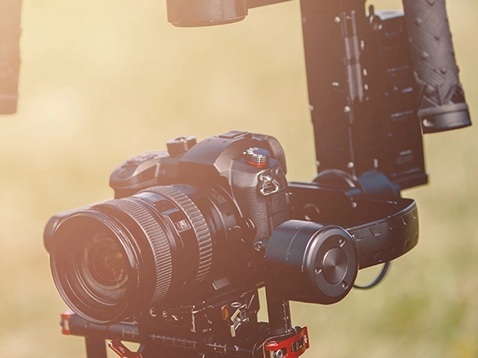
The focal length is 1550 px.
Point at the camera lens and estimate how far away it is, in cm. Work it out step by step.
Location: (130, 252)
Edges: (56, 285), (212, 220)
Span in the image = √((212 − 56)² + (285 − 220)²) = 169 px
True span ≈ 12.0 cm
Distance from the camera = focal length × true span / span in the image = 1550 × 12.0 / 169 = 110.1 cm
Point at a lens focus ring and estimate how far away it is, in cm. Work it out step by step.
Location: (154, 243)
Edges: (131, 198), (169, 286)
Span in the image = √((169 − 131)² + (286 − 198)²) = 96 px
True span ≈ 6.8 cm
Distance from the camera = focal length × true span / span in the image = 1550 × 6.8 / 96 = 109.8 cm
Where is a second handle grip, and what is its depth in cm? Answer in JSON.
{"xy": [430, 38], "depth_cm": 98.8}
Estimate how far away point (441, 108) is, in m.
0.972
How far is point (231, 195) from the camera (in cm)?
114.3
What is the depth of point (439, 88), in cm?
97.5
